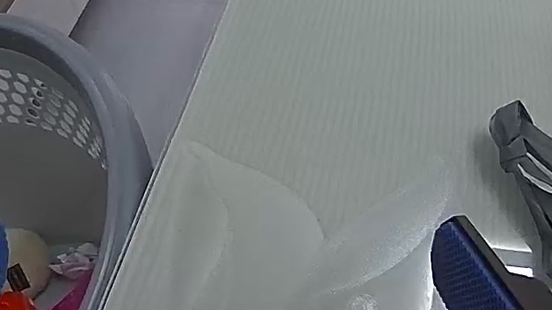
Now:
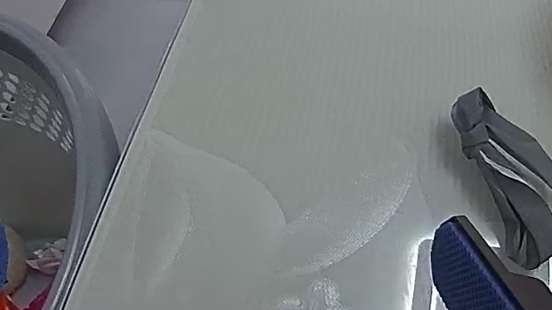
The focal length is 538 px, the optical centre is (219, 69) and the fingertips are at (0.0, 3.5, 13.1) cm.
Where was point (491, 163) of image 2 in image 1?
[529, 177]
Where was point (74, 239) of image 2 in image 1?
[106, 249]
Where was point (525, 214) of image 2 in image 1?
out of view
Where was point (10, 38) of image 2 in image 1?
[35, 42]
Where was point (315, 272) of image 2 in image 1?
[354, 287]
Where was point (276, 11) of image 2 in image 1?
[311, 23]
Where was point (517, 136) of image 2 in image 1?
out of view
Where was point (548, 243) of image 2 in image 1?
out of view
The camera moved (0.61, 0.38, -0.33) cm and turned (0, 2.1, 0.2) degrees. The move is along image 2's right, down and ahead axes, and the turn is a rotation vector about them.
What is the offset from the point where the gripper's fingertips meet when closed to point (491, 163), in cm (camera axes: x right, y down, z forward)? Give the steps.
In image 1: (529, 177)
Lens distortion: too large to triangulate
Depth by eye ≈ 16.4 cm
Right of the camera ≈ 9.2 cm
Down from the camera ≈ 3.2 cm
Offset = (right, down, depth) - fingertips = (9.2, 3.2, 16.4) - (0.0, 3.5, 13.1) = (9.2, -0.3, 3.3) cm
If I closed now, would that point be between the fingertips? no
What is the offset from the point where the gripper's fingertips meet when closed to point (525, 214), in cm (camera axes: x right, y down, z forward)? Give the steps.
In image 1: out of view, so can't triangulate
Depth by eye ≈ 15.0 cm
Right of the camera ≈ 9.9 cm
Down from the camera ≈ 4.7 cm
Offset = (right, down, depth) - fingertips = (9.9, 4.7, 15.0) - (0.0, 3.5, 13.1) = (9.9, 1.2, 1.9) cm
If I closed now, would that point be between the fingertips? no
